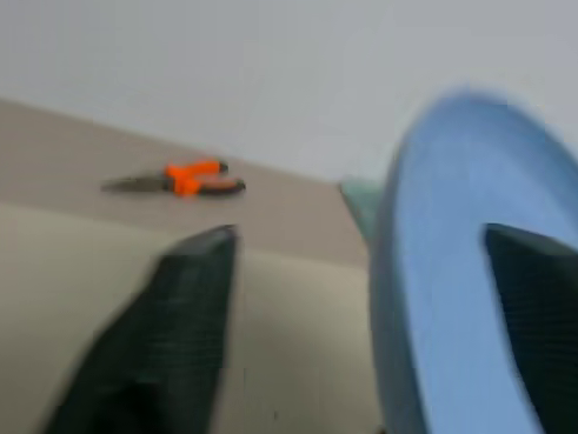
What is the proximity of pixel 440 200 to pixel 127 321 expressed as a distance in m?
0.136

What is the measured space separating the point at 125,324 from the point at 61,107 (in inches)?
21.13

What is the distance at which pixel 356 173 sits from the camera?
66.6 cm

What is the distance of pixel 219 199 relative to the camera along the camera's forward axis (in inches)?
19.71

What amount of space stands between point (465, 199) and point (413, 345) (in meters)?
0.105

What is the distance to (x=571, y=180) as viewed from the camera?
9.07 inches

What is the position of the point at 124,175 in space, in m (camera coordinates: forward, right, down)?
(0.471, -0.163, -0.042)

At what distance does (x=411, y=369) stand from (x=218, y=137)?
0.523 meters

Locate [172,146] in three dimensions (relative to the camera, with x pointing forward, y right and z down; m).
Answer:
(0.560, -0.138, -0.085)

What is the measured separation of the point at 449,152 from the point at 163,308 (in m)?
0.150

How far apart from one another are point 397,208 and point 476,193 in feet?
0.314

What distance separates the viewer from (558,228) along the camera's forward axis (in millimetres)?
229

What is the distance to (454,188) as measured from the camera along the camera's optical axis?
184 millimetres

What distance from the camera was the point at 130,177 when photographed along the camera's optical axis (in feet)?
1.550

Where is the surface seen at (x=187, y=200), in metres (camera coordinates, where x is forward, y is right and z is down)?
(0.478, -0.102, -0.017)

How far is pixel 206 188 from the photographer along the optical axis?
0.499 m

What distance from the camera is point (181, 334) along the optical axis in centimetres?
6.9

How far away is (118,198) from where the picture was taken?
1.424 feet
